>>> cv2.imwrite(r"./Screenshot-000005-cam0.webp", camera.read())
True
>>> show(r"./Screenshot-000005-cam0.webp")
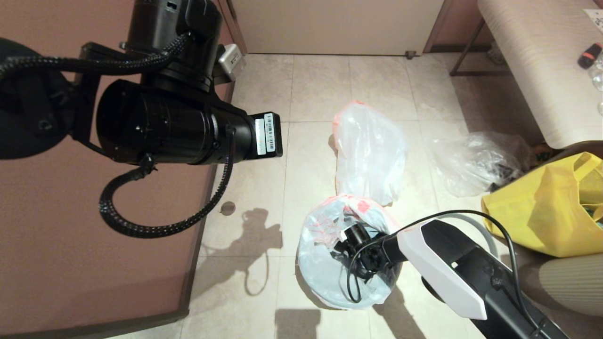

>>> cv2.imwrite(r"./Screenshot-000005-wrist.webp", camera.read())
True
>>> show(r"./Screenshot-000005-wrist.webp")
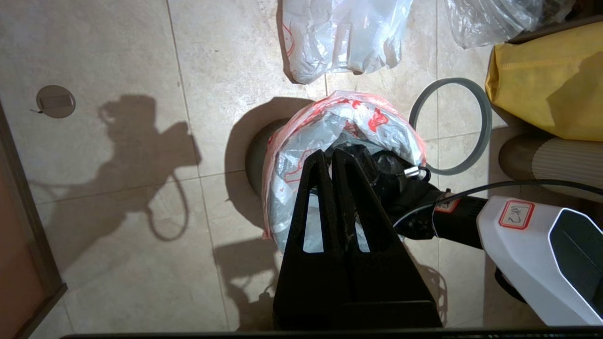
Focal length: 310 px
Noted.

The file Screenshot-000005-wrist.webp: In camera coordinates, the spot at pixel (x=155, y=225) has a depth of 26.4 inches.
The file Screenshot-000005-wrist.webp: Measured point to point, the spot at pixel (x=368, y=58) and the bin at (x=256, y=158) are 12.2 inches apart.
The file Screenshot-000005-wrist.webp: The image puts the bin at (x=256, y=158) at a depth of 26.2 inches.
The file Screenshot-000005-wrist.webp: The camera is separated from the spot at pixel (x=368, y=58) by 24.6 inches.
